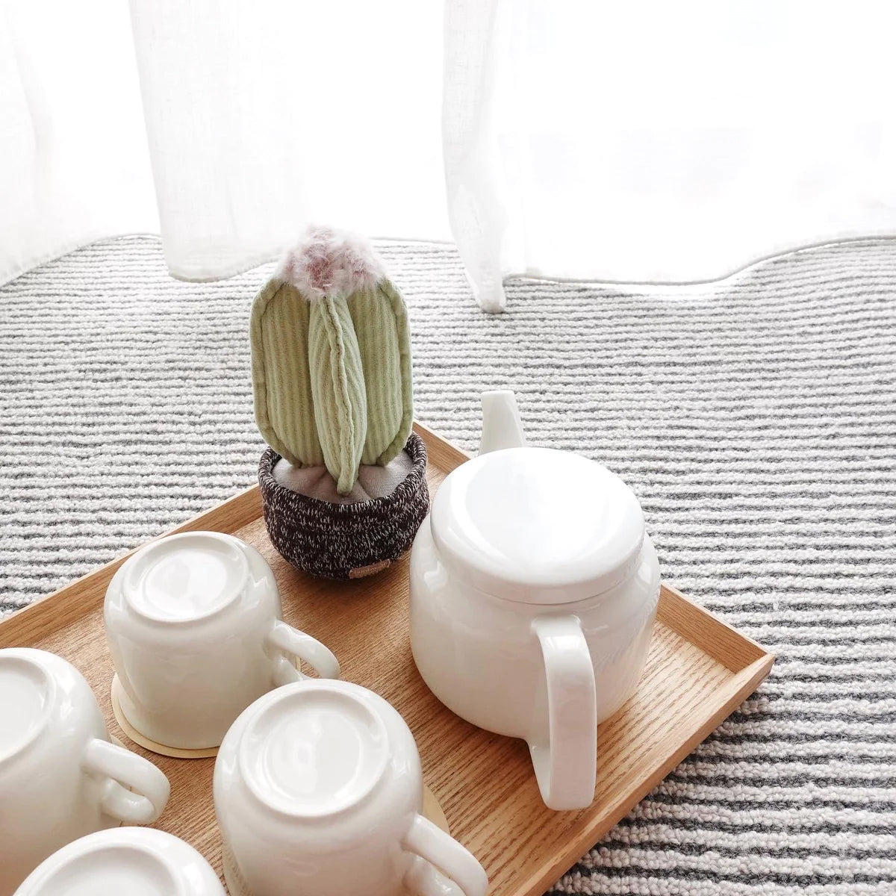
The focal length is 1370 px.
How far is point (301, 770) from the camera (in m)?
0.573
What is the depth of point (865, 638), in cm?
81.7
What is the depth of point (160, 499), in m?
0.962
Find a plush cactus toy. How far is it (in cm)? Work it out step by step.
Position in the image: (331, 359)
Edge pixels: (322, 228), (342, 493)
Size in the image = √((342 - 322)² + (493 - 228)²) = 266 px
Actual size ≈ 13.3 cm
Depth = focal length × actual size / size in the image = 1370 × 13.3 / 266 = 68.5 cm
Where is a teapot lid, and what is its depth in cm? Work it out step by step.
Position in the image: (537, 525)
Edge pixels: (431, 512), (644, 536)
Size in the image = √((644 - 431)² + (536 - 512)²) = 214 px
Actual size ≈ 9.9 cm
Depth = focal length × actual size / size in the image = 1370 × 9.9 / 214 = 63.4 cm
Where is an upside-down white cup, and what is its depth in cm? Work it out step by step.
Position in the image: (201, 638)
Edge pixels: (198, 532), (201, 747)
Size in the image = √((201 - 198)² + (747 - 532)²) = 215 px
Actual size ≈ 10.2 cm
Depth = focal length × actual size / size in the image = 1370 × 10.2 / 215 = 65.0 cm
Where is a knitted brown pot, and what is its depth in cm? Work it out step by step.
Position in the image: (344, 523)
Edge pixels: (269, 532), (428, 510)
Size in the image = √((428 - 269)² + (532 - 510)²) = 161 px
Actual size ≈ 8.5 cm
Depth = focal length × actual size / size in the image = 1370 × 8.5 / 161 = 72.3 cm
